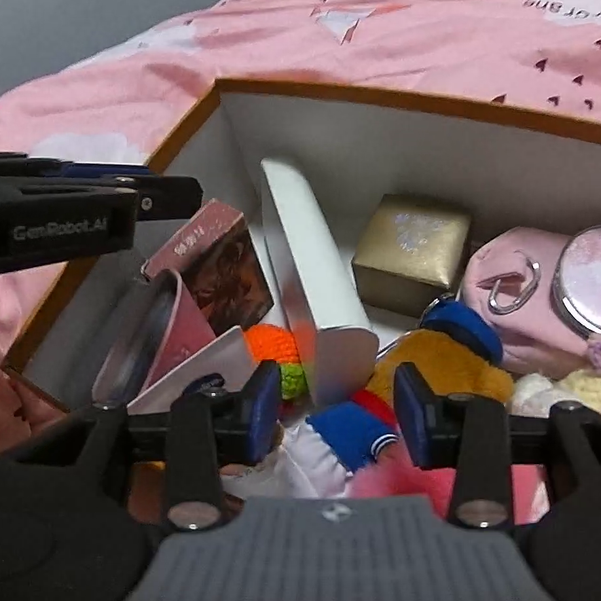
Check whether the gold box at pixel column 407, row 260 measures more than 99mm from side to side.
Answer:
No
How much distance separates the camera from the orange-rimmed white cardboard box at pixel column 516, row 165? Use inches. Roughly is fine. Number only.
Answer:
10
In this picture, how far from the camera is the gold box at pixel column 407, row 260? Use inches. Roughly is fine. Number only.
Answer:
11
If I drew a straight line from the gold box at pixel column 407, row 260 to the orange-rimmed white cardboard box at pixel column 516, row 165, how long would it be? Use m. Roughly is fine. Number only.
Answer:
0.08
